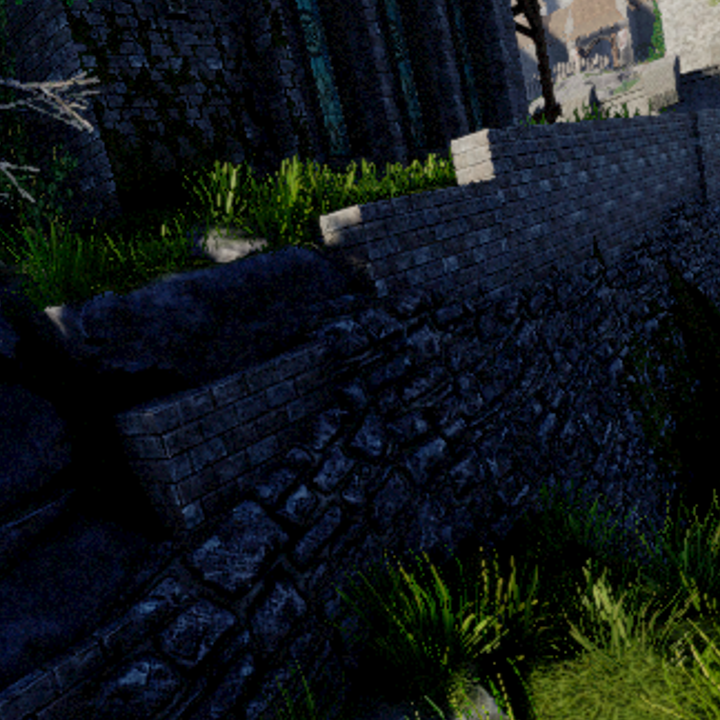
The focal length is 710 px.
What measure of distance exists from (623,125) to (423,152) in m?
4.35

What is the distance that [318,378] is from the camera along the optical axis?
6391 millimetres

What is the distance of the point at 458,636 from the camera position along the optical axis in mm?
5225

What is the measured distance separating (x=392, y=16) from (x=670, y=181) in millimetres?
6889

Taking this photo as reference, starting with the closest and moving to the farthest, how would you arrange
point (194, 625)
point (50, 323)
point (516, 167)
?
point (194, 625) < point (50, 323) < point (516, 167)

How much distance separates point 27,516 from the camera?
15.0ft

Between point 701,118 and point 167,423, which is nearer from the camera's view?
point 167,423

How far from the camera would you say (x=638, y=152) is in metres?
14.2

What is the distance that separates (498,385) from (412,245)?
6.73ft

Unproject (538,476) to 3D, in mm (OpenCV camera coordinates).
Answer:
(2087, 1454, 8727)

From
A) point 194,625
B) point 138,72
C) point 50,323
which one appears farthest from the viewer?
point 138,72

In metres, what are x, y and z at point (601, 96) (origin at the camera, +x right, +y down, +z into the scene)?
(23.32, -25.58, 77.10)

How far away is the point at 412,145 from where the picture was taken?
16.2m

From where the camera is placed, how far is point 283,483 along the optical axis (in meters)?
5.71

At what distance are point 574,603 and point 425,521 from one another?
4.76 feet

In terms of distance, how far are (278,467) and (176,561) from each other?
121 cm

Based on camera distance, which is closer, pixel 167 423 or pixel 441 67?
pixel 167 423

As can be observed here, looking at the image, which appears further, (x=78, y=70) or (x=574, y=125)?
(x=574, y=125)

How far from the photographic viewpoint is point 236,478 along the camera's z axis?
548 cm

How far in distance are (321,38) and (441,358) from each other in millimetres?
9300

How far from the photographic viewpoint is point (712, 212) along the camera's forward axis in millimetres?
17817

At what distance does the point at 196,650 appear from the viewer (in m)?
4.68

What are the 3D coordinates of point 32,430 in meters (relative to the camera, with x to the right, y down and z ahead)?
(-2.44, 0.53, 4.99)
